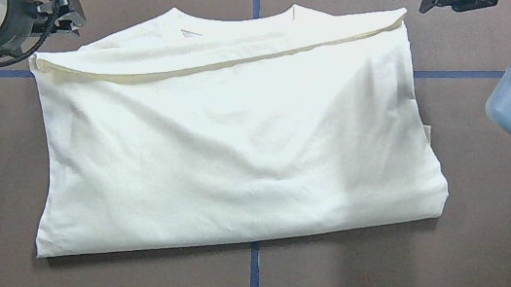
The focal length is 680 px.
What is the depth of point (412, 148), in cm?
84.4
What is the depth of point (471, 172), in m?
0.854
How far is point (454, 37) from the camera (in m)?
0.926
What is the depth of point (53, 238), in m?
0.795
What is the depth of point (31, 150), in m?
0.858
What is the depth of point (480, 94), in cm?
89.3
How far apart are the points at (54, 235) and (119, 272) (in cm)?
8.7
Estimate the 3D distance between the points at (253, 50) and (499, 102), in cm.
38.8
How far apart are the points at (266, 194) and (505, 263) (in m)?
0.299
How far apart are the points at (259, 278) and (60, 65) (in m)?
0.369
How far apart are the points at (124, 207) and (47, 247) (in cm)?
10.0
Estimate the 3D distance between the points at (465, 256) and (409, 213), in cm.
8.6
